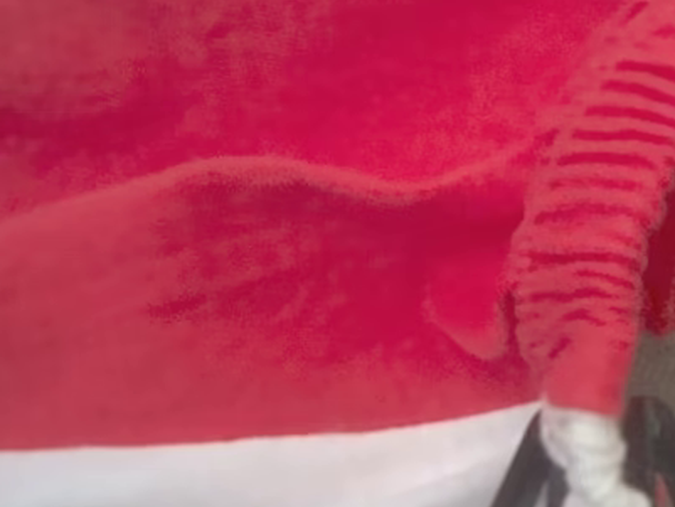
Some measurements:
**How far apart are pixel (419, 432) and pixel (404, 386) in real space, point to point?**
0.7 cm.

**If I'm looking through this camera, how far away is pixel (26, 277)?**
13.0 cm.

**i need the depth for pixel (61, 334)**
12.7 cm.

**Check whether the distance from the camera to pixel (419, 432) exceeds 30 cm.**
No.

**Pixel (115, 256) is how far from the camera?**
12.8 cm.

**How far away does pixel (295, 383) sit from the point where this was shot?**
12.0 cm.

**So how far is pixel (217, 248) from pixel (295, 383)?**
2.1 cm.

**Estimate the camera's range to pixel (404, 386).**
11.6 cm.

